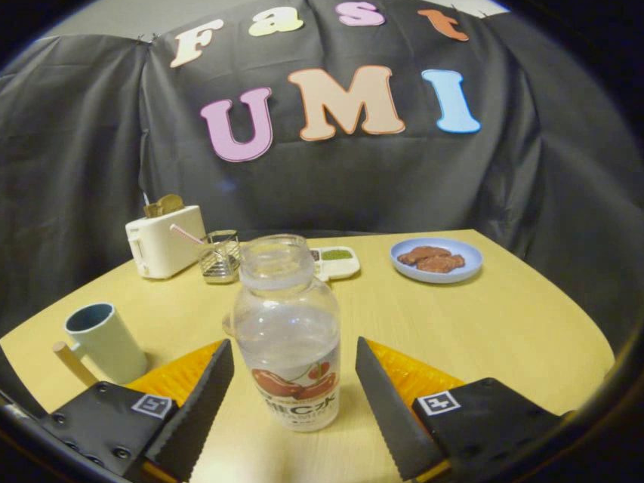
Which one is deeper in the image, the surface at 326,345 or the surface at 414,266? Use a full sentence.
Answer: For the surface at 414,266 versus the surface at 326,345, the deeper object is the surface at 414,266.
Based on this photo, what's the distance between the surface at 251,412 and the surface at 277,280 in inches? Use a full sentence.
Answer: The surface at 251,412 and the surface at 277,280 sit about 7.3 inches from each other.
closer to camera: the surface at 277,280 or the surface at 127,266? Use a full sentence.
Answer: Weighing the surface at 277,280 against the surface at 127,266 for camera distance, the nearer is the surface at 277,280.
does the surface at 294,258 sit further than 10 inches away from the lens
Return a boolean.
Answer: False
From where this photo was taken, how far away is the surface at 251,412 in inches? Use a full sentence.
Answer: From the viewpoint of this photo, the surface at 251,412 is 7.0 inches away.
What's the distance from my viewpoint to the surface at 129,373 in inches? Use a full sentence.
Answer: The image puts the surface at 129,373 at a depth of 7.1 inches.
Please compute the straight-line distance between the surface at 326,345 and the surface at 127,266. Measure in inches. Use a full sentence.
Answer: The straight-line distance between the surface at 326,345 and the surface at 127,266 is 32.8 inches.
